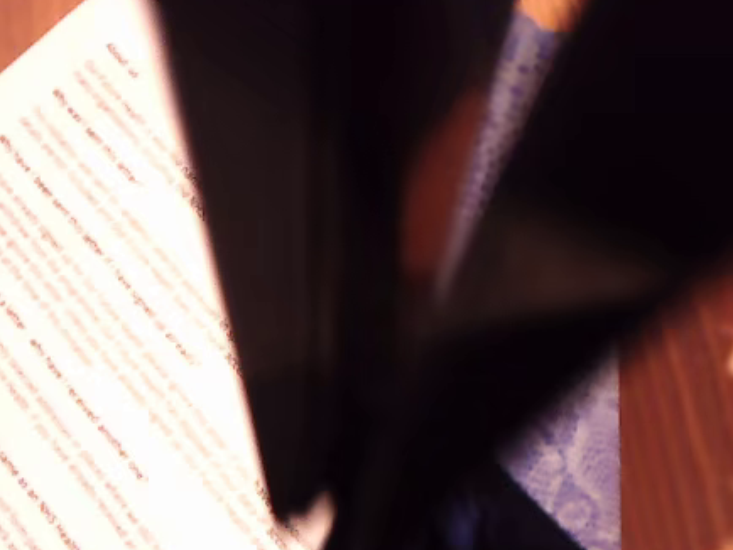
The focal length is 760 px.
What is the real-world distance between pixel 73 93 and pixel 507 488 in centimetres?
19.1

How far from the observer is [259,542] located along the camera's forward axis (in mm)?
205

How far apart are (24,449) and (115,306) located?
0.152 ft

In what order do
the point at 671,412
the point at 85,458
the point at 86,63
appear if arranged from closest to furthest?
the point at 671,412 < the point at 85,458 < the point at 86,63

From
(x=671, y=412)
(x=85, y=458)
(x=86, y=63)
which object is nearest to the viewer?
(x=671, y=412)

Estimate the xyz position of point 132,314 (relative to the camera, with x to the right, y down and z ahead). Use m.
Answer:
(-0.066, 0.012, 0.225)

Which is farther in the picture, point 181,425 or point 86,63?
point 86,63

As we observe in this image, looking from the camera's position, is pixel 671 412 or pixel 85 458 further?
pixel 85 458

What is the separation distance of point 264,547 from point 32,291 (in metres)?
0.100

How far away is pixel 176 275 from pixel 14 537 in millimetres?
83

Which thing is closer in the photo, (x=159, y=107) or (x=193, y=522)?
(x=193, y=522)

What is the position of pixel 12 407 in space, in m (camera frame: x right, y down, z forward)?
(-0.099, 0.038, 0.224)

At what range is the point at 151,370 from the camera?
220mm

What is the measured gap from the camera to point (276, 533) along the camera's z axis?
0.672 feet

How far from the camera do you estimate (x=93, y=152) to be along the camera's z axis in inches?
9.37

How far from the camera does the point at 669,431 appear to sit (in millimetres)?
196

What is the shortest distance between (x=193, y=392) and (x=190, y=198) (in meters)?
0.057

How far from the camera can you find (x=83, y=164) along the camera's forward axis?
0.238 meters

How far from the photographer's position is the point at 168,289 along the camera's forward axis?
0.738 feet

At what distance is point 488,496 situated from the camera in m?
0.110

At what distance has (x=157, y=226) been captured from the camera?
23.0 cm

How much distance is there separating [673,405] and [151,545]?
14.5 centimetres

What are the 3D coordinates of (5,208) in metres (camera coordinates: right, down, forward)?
(-0.106, -0.019, 0.238)
